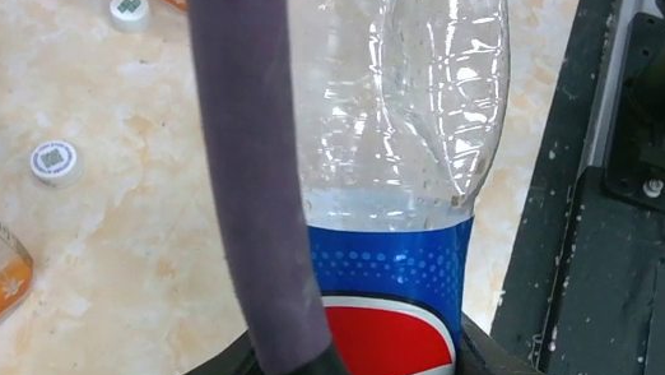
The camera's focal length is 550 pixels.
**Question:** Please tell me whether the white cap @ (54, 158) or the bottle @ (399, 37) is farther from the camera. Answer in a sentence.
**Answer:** Of the two, the white cap @ (54, 158) and the bottle @ (399, 37), the farther is the white cap.

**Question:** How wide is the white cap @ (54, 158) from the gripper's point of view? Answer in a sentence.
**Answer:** The width across the white cap @ (54, 158) works out to 3.4 centimeters.

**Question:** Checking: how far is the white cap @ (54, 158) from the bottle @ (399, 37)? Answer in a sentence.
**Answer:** The vector from the white cap @ (54, 158) to the bottle @ (399, 37) has a length of 33.2 centimeters.

